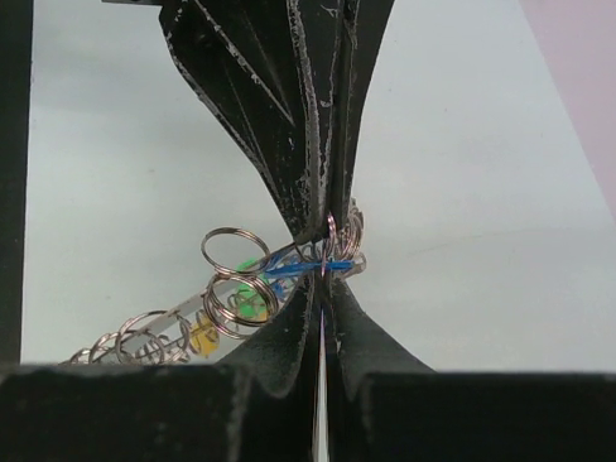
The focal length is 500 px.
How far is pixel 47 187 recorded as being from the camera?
15.93 inches

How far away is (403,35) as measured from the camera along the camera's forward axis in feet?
2.131

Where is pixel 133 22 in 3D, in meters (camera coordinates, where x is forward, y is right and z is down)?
(0.500, -0.176, -0.211)

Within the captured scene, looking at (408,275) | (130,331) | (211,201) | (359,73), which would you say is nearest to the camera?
(359,73)

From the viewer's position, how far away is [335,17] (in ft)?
0.441

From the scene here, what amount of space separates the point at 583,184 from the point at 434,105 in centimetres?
24.2

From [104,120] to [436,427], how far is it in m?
0.468

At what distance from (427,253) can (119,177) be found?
30.9cm

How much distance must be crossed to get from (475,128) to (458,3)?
0.235m

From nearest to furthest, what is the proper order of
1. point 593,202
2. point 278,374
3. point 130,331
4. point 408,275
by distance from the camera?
point 278,374 → point 130,331 → point 408,275 → point 593,202

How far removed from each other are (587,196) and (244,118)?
63.1 cm

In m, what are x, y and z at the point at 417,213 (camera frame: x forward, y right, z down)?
(0.535, 0.119, -0.019)

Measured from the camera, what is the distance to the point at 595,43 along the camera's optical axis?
67.0cm

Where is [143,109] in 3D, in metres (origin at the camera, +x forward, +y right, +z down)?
(0.464, -0.153, -0.114)

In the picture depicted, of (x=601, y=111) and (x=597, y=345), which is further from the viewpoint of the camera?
(x=601, y=111)

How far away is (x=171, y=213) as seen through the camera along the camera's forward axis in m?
0.432

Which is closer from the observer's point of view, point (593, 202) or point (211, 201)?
point (211, 201)

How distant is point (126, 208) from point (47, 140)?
0.290ft

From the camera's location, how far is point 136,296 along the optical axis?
1.296 feet

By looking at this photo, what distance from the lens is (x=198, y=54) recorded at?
0.164 meters

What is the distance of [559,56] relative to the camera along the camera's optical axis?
2.364ft

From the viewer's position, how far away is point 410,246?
0.513m

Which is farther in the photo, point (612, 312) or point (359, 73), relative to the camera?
point (612, 312)
